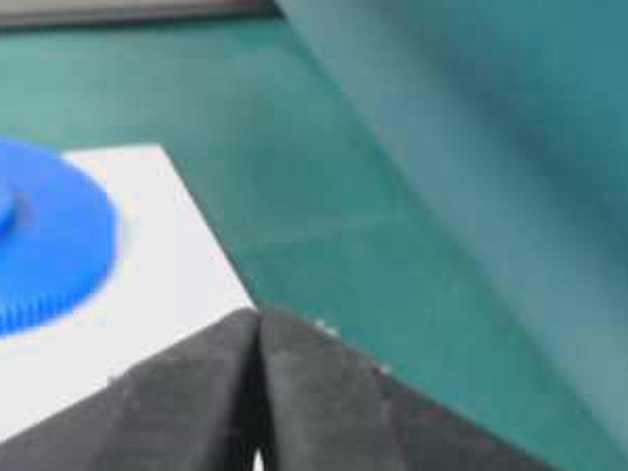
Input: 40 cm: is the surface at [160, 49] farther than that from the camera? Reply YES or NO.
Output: YES.
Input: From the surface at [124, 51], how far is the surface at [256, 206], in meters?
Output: 0.16 m.
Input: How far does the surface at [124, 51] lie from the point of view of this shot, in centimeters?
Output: 73 cm.
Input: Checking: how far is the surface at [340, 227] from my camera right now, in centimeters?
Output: 61 cm.
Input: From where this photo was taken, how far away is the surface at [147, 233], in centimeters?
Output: 57 cm.
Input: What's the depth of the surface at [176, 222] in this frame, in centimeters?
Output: 58 cm.
